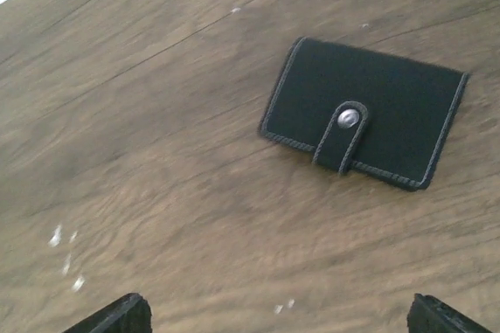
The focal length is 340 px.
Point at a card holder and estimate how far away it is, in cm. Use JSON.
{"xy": [370, 112], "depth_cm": 19.4}
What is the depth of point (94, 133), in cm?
28.1
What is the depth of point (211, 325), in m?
0.211
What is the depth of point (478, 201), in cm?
18.6
